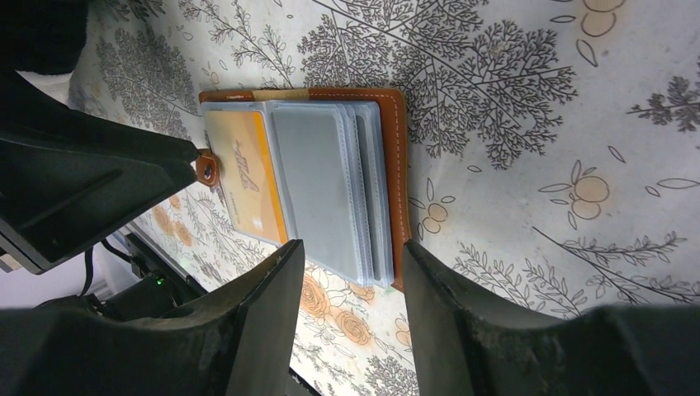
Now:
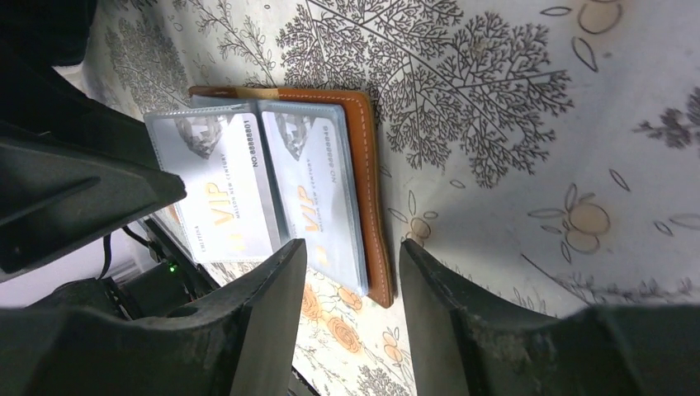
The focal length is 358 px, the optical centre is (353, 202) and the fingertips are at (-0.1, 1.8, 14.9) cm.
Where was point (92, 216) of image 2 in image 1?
[115, 206]
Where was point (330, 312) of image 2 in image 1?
[339, 306]
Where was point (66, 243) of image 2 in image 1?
[93, 234]
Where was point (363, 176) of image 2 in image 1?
[394, 168]
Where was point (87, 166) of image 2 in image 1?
[111, 160]
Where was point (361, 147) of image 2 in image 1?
[394, 140]
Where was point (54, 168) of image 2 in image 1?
[83, 165]
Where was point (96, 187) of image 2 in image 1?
[120, 179]
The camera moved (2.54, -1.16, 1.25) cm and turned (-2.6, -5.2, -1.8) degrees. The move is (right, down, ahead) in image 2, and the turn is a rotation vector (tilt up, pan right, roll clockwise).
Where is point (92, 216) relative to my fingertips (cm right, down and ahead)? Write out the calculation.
Match in image 1: (115, 206)
Lens distortion: small
Without the rotation = (115, 206) rotated by (2.6, 5.2, 1.8) degrees = (159, 183)
Shift in x = 159 − 92 = 67 px
Pixels from centre = 159 − 353 = -194 px
Depth = (focal length × move right − pixels from centre × move ahead) / shift = (358 × 2.54 − (-194) × 1.25) / 67 = (909.32 − (-242.5)) / 67 = 1151.82 / 67 = 17.2 cm
Right of the camera ≈ -12.7 cm
Down from the camera ≈ 0.7 cm
Offset = (right, down, depth) − fingertips = (-12.7, 0.7, 17.2) − (-0.1, 1.8, 14.9) = (-12.6, -1.1, 2.3) cm
Would the fingertips close on that exact spot? no
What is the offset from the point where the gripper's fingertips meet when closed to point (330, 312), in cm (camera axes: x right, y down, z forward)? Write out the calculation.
Match in image 1: (339, 306)
Lens distortion: small
Without the rotation = (339, 306) rotated by (2.6, 5.2, 1.8) degrees = (369, 289)
Shift in x = 369 − 330 = 39 px
Pixels from centre = 369 − 353 = 16 px
Depth = (focal length × move right − pixels from centre × move ahead) / shift = (358 × 2.54 − 16 × 1.25) / 39 = (909.32 − 20) / 39 = 889.32 / 39 = 22.8 cm
Right of the camera = (x − centre x) × depth / focal length = (330 − 353) × 22.8 / 358 = -1.5 cm
Down from the camera = (y − centre y) × depth / focal length = (312 − 202) × 22.8 / 358 = 7.0 cm
Offset = (right, down, depth) − fingertips = (-1.5, 7.0, 22.8) − (-0.1, 1.8, 14.9) = (-1.4, 5.2, 7.9) cm
Would the fingertips close on that exact spot? no
